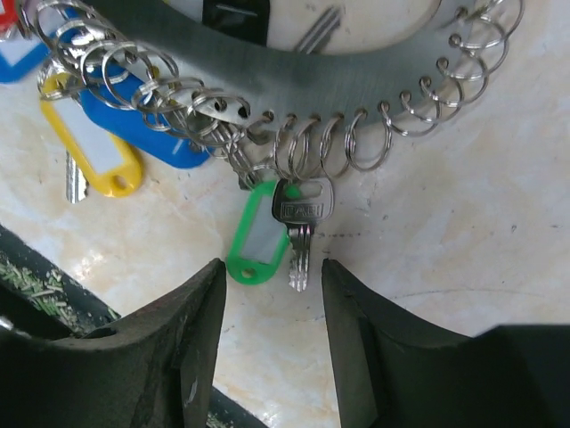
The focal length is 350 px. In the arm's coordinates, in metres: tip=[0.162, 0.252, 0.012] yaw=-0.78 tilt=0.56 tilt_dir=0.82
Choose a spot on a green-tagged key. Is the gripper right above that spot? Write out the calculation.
Green-tagged key: pixel (260, 244)
Going straight down, the gripper lands at: (276, 262)
Gap right in the image ≈ -0.007 m
Gap up in the image ≈ 0.007 m
Image right, in the arm's axes = (cos(yaw), sin(yaw)) = (cos(-0.78), sin(-0.78)) = (0.711, -0.703)
Image up, in the arm's axes = (-sin(yaw), cos(yaw)) = (0.703, 0.711)
Move = gap right × image right + gap up × image up = -0.007 × (0.711, -0.703) + 0.007 × (0.703, 0.711) = (0.000, 0.010) m
New position = tip + move = (0.162, 0.252) + (0.000, 0.010) = (0.162, 0.262) m
Length of the move = √(0.000² + 0.010²) = 0.010 m
Lined up (within 0.02 m)? 0.010 < 0.02, so yes
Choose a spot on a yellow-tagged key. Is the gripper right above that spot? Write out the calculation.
Yellow-tagged key: pixel (108, 162)
Going straight down, the gripper lands at: (276, 262)
Gap right in the image ≈ -0.066 m
Gap up in the image ≈ 0.042 m
Image right, in the arm's axes = (cos(yaw), sin(yaw)) = (cos(-0.78), sin(-0.78)) = (0.711, -0.703)
Image up, in the arm's axes = (-sin(yaw), cos(yaw)) = (0.703, 0.711)
Move = gap right × image right + gap up × image up = -0.066 × (0.711, -0.703) + 0.042 × (0.703, 0.711) = (-0.017, 0.076) m
New position = tip + move = (0.162, 0.252) + (-0.017, 0.076) = (0.145, 0.328) m
Length of the move = √((-0.017)² + 0.076²) = 0.078 m
Lined up (within 0.02 m)? 0.078 ≥ 0.02, so no
